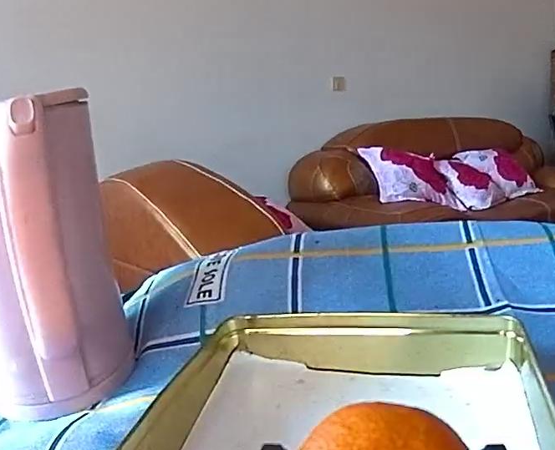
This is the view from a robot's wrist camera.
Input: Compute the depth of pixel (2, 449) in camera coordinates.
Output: 30 cm.
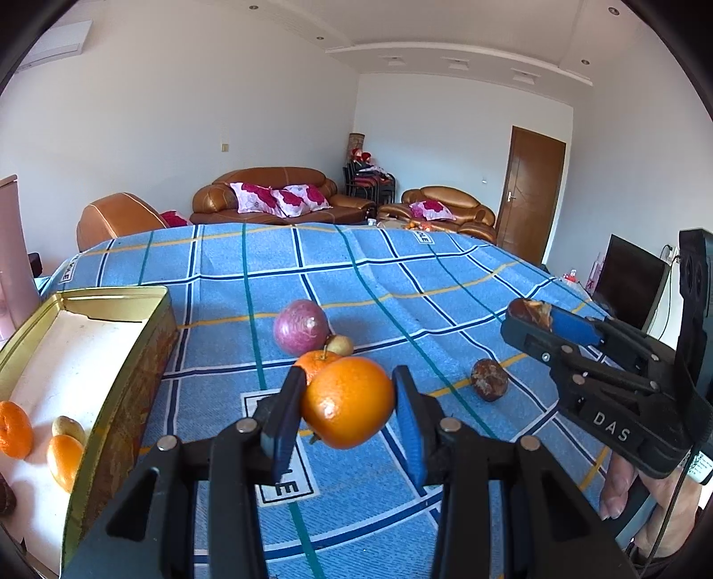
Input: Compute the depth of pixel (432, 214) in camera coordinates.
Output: 310 cm.
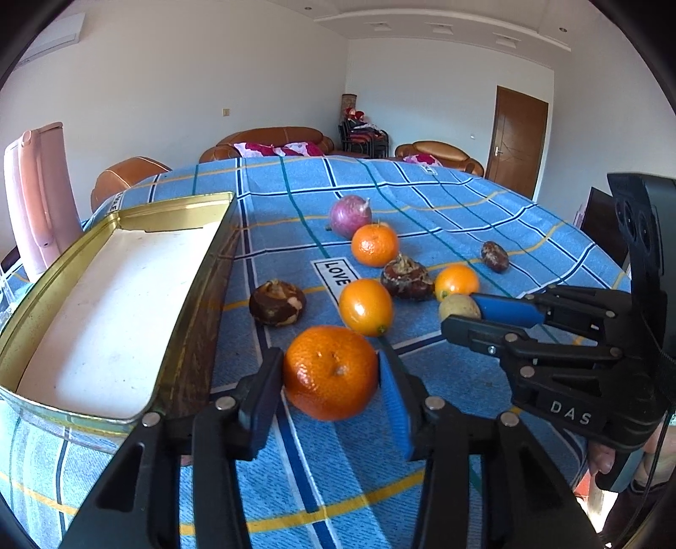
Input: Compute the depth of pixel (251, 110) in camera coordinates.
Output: 242 cm.
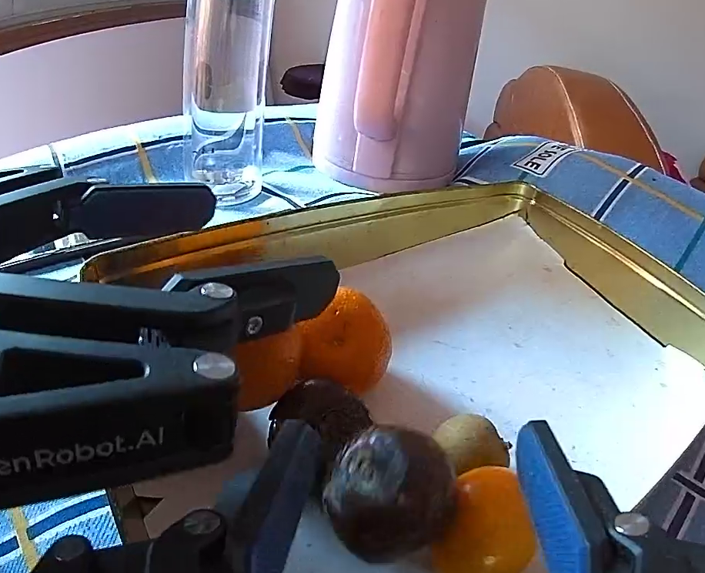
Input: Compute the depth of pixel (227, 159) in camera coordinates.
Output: 34 cm.
